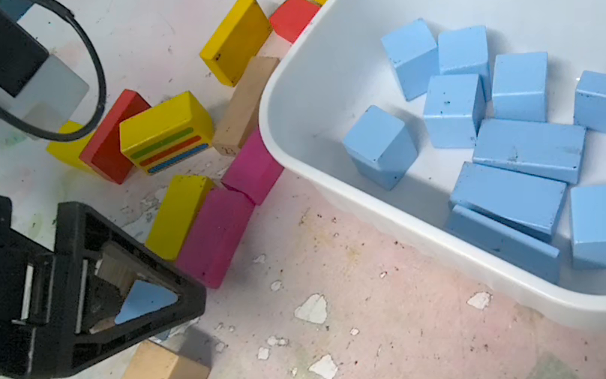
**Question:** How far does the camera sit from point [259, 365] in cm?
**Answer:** 30.2 cm

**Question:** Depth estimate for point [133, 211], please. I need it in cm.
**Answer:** 41.5 cm

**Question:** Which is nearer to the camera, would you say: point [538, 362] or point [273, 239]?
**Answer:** point [538, 362]

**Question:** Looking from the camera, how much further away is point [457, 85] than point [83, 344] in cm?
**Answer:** 8.0 cm

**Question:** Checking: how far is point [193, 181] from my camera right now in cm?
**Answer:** 38.2 cm

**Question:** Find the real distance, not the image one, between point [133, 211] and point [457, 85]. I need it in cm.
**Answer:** 25.4 cm

